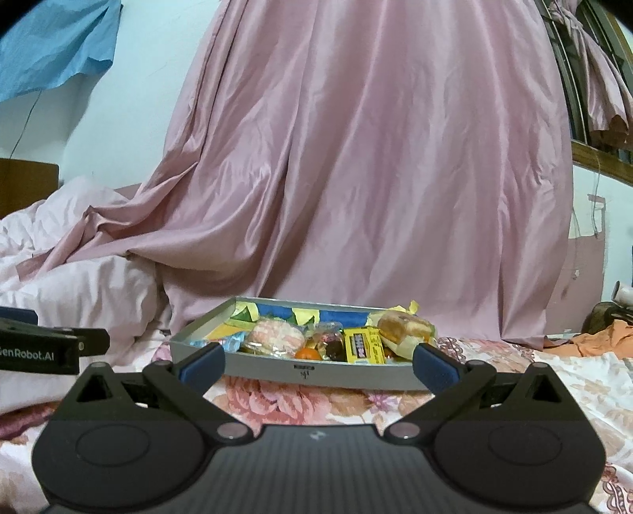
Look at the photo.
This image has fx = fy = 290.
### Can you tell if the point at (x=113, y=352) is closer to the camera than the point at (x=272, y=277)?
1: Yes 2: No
1

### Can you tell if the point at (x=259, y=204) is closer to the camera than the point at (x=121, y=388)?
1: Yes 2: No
2

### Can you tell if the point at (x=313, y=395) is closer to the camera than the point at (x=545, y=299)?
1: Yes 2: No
1

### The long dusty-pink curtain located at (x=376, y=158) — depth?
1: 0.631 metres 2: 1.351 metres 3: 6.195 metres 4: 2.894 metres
1

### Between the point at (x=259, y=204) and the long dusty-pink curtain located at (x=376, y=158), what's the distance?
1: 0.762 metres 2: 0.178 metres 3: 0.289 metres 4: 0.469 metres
3

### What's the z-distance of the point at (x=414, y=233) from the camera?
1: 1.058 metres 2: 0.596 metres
2

